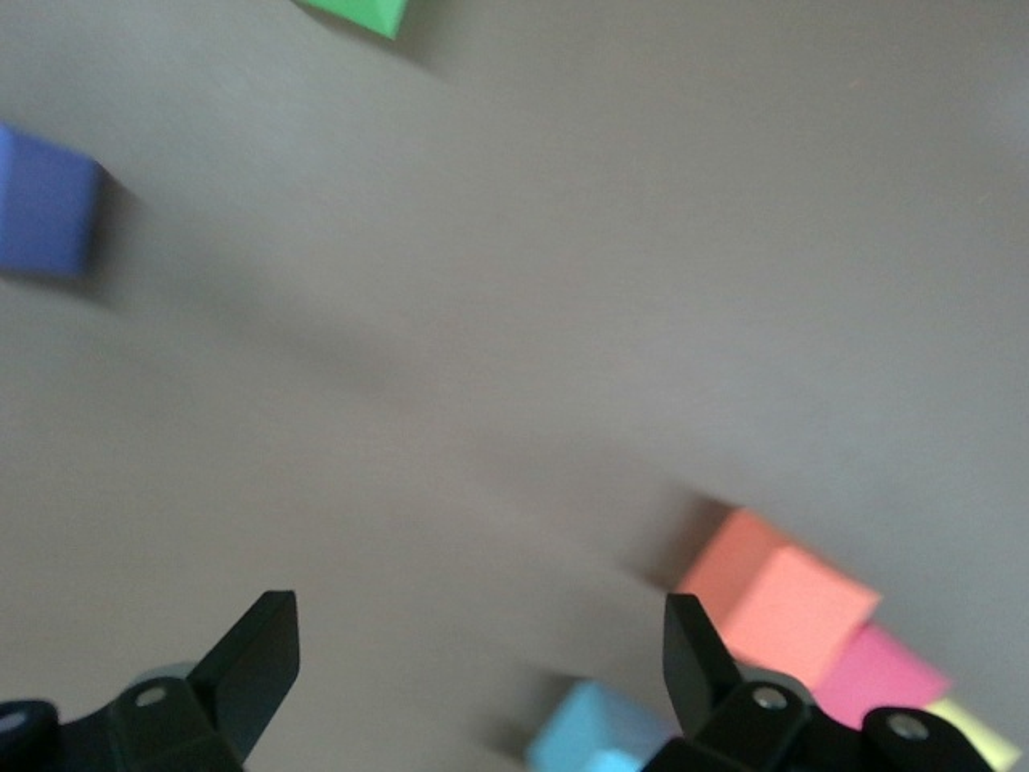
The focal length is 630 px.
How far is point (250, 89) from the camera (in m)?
0.315
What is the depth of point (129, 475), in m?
0.341
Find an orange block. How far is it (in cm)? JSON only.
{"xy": [783, 610], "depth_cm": 30.8}
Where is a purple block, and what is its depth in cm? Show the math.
Position in the image: (49, 180)
Edge pixels: (50, 143), (50, 275)
Size in pixels = 275 - 143 = 132 px
True size ~ 6.1 cm
Distance from the camera = focal length * true size / size in pixels = 630 * 6.1 / 132 = 29.1 cm
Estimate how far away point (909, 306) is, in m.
0.355
